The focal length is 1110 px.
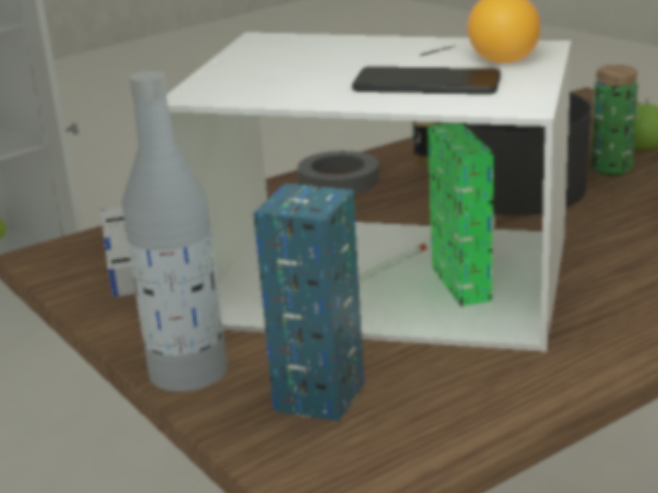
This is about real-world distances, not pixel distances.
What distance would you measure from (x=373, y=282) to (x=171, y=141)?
0.336 metres

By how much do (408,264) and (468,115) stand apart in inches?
12.10

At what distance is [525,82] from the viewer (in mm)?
1111

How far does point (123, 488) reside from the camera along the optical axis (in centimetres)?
214.1

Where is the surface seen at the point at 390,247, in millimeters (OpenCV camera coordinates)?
(74, 1, 1341)

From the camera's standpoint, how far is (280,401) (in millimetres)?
1035

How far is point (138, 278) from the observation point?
1.053 meters

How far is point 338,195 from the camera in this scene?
0.981 meters

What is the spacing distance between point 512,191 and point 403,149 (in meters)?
0.299

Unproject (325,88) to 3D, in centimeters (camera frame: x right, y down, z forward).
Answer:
(-0.3, -15.9, 112.6)

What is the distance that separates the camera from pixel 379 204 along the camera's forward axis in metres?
1.478

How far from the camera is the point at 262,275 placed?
3.224 feet

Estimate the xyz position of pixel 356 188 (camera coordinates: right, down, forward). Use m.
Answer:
(0.038, -0.079, 1.514)

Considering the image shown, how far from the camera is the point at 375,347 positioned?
44.83 inches

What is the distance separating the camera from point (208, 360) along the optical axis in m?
1.086
